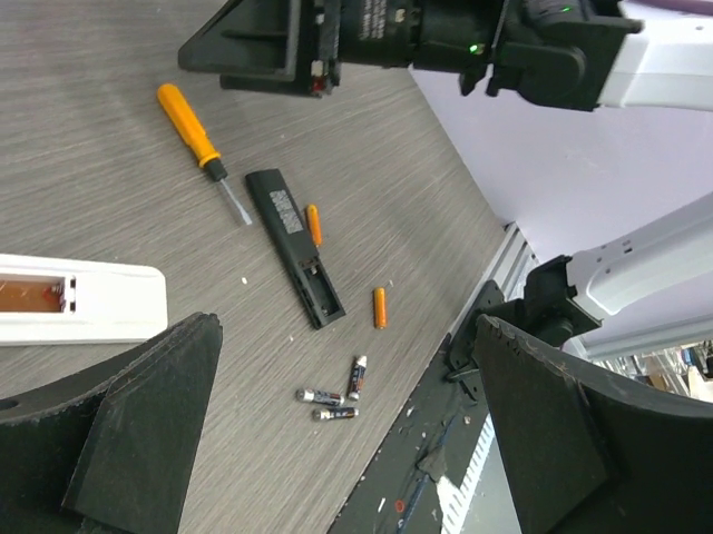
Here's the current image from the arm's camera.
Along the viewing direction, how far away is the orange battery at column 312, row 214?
16.8 inches
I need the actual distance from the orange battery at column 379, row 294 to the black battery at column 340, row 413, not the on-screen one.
5.4 inches
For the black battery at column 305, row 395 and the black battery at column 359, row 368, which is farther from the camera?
The black battery at column 359, row 368
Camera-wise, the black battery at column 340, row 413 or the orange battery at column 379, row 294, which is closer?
The black battery
